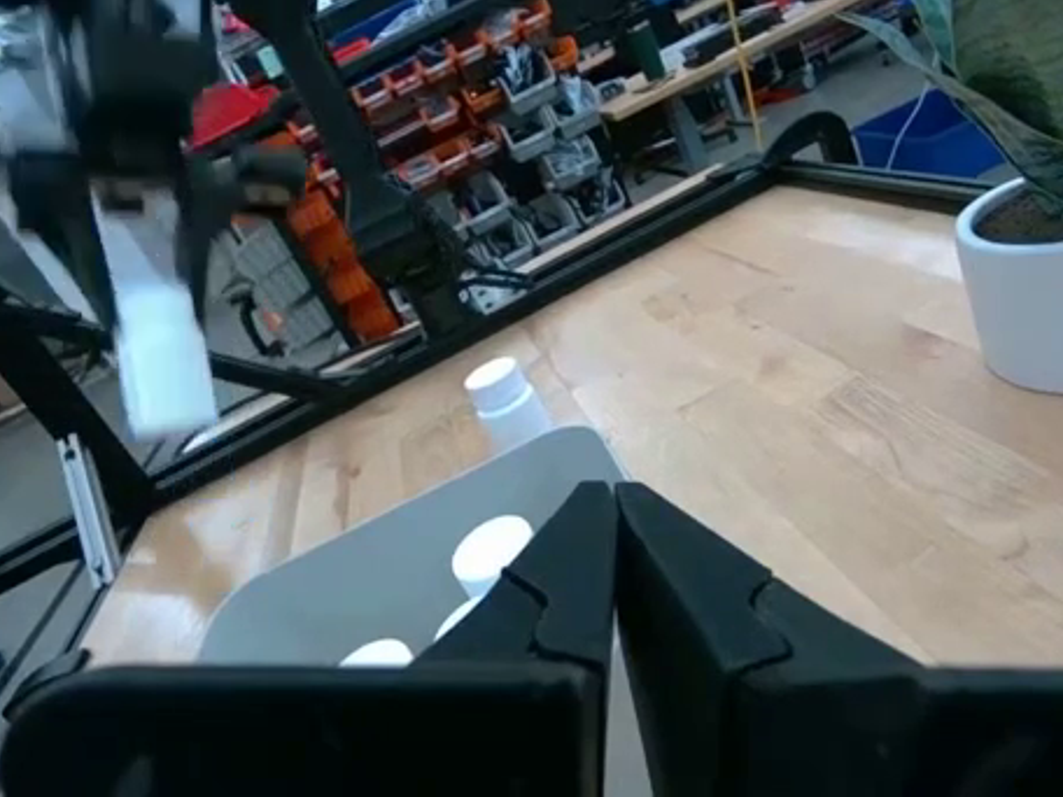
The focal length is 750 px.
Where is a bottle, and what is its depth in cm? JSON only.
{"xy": [507, 399], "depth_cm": 46.4}
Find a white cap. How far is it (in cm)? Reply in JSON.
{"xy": [495, 541], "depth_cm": 30.1}
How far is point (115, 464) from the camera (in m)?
0.736
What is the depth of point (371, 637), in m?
0.359
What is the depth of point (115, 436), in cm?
73.4
